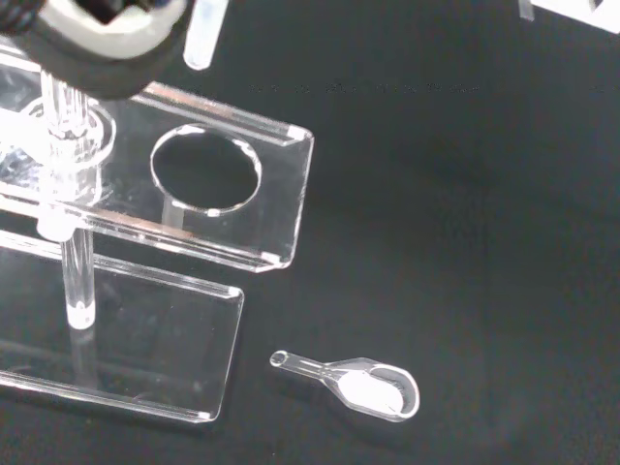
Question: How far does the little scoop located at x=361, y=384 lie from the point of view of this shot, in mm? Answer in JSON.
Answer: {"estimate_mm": 410}

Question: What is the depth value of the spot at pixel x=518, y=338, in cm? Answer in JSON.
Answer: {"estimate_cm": 48.0}

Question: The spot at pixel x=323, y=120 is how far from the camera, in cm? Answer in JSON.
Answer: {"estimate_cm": 54.9}

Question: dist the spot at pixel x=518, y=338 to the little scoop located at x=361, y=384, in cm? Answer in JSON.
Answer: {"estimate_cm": 15.1}

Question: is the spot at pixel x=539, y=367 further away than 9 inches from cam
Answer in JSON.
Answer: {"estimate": true}

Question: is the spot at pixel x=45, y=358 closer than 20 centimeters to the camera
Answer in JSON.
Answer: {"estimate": false}

